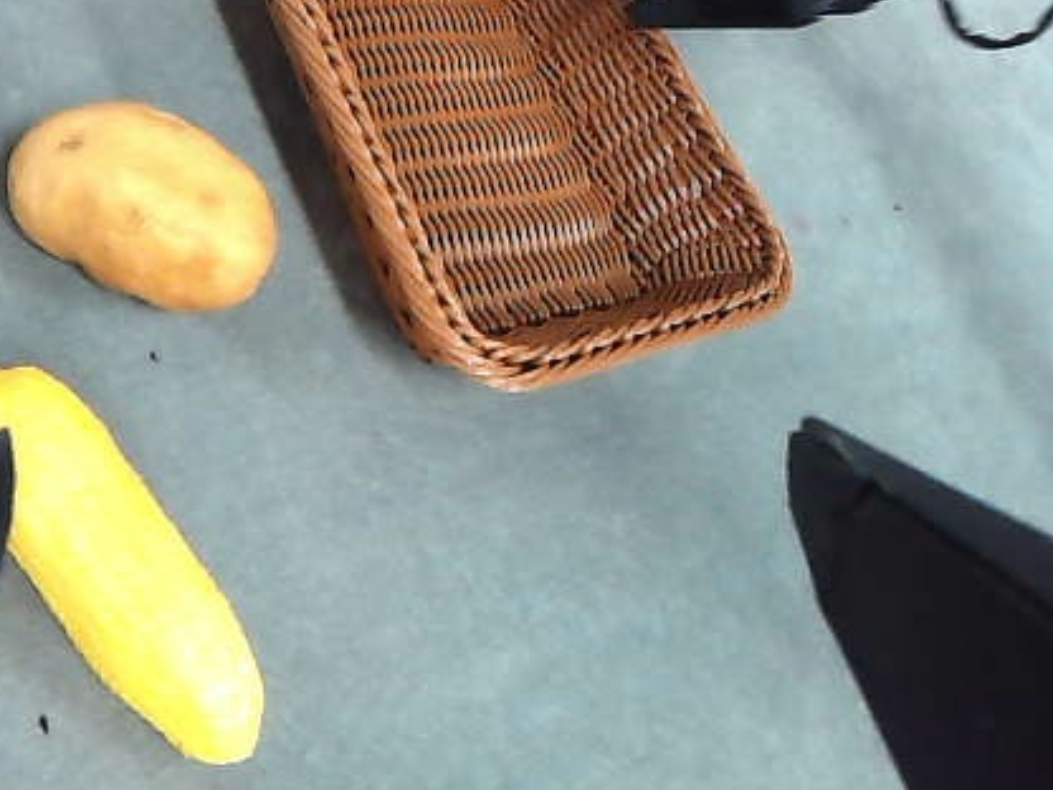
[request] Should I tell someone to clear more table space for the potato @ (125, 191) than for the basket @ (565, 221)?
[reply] No.
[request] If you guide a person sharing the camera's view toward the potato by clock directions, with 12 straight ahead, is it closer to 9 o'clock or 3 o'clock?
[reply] 9 o'clock.
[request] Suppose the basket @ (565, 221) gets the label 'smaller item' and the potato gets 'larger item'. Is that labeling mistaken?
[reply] Yes.
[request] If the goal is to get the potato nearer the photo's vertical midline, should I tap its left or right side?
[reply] Left.
